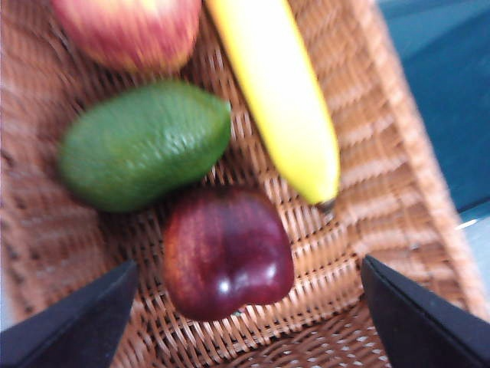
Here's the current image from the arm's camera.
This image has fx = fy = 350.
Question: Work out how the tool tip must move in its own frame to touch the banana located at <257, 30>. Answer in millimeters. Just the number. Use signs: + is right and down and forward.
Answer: [2, -82, 84]

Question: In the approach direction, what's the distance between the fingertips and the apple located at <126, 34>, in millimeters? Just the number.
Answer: 61

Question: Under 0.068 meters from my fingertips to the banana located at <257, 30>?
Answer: Nope.

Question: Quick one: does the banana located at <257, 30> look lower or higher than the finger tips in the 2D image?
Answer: Higher.

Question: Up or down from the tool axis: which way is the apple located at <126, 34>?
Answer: up

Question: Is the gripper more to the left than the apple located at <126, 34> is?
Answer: Nope.

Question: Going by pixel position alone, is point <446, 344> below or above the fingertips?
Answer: Below.

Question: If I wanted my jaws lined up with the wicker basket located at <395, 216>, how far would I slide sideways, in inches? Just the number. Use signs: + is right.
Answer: 3.0

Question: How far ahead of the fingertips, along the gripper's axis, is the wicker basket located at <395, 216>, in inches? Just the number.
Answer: 2.4

